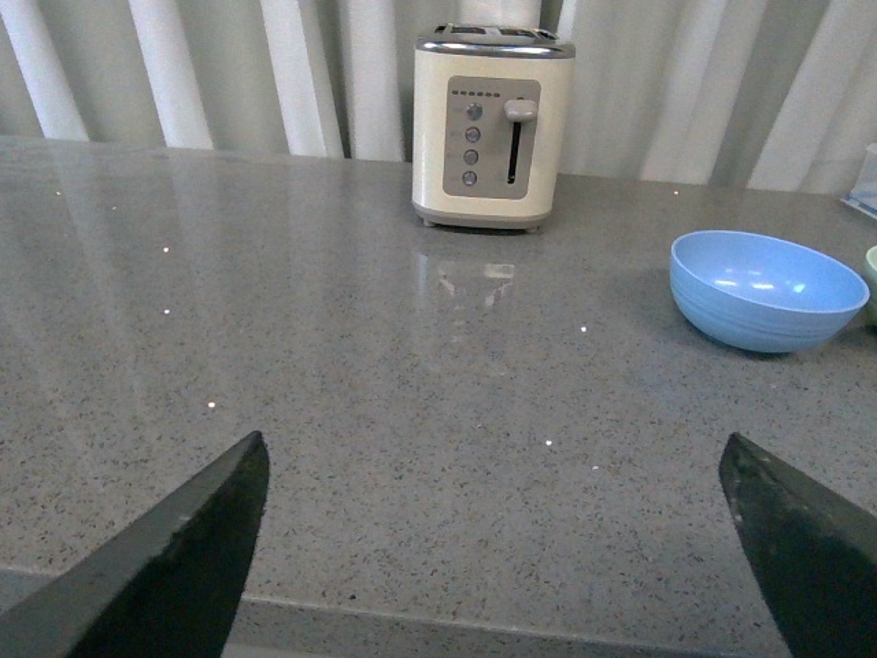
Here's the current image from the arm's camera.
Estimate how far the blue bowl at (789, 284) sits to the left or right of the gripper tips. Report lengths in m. 0.282 metres to the right
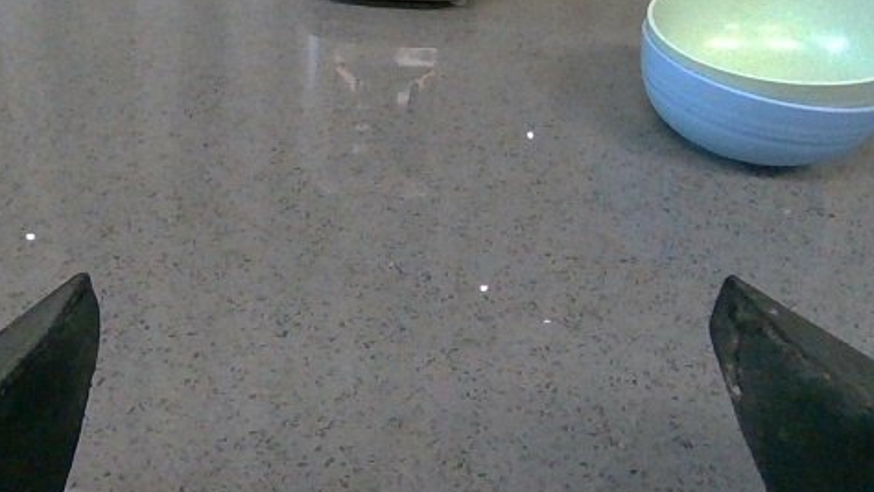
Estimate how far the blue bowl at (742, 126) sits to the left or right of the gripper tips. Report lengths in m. 0.205 metres to the right
